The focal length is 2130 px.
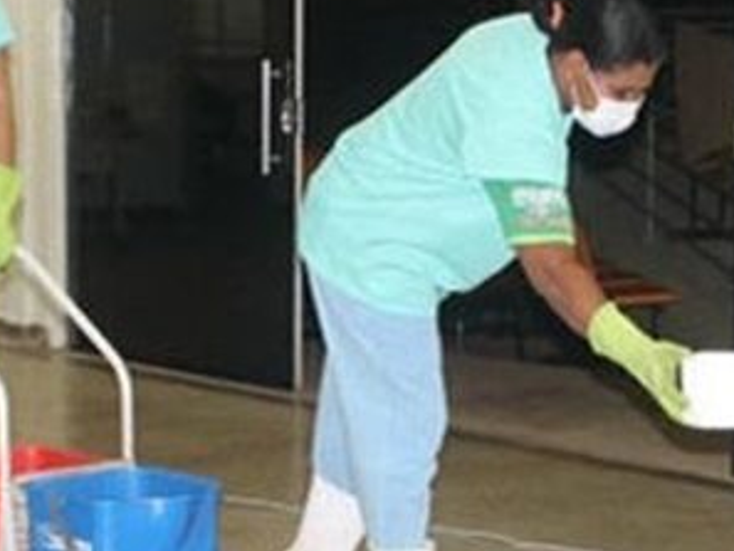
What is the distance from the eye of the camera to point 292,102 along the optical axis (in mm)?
6890

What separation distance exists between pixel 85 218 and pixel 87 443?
5.71 feet

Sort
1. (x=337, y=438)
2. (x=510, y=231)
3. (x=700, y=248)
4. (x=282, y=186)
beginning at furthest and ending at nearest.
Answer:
(x=700, y=248) > (x=282, y=186) > (x=337, y=438) > (x=510, y=231)

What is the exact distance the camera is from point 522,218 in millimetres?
3291

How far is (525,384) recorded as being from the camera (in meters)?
7.42

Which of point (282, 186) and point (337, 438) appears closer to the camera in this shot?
point (337, 438)

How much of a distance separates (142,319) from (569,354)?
1596mm

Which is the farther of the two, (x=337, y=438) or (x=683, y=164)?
(x=683, y=164)

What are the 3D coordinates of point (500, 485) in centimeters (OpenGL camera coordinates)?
(35, -55, -561)

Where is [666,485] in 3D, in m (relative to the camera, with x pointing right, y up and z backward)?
(0.79, -0.55, -5.57)

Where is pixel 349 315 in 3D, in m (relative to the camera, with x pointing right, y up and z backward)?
(-0.03, -0.07, -3.70)

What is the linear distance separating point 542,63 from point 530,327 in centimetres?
479

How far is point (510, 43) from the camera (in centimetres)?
343

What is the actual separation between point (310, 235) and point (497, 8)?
3565 mm

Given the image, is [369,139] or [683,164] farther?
[683,164]

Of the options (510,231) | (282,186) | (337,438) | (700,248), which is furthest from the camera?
(700,248)

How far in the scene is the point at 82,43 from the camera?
7.72 m

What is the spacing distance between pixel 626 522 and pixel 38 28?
360 cm

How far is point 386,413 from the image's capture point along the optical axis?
3.70 metres

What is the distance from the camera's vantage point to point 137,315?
298 inches

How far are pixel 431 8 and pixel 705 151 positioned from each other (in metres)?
1.32

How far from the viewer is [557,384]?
24.3ft

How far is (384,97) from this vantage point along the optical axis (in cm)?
783
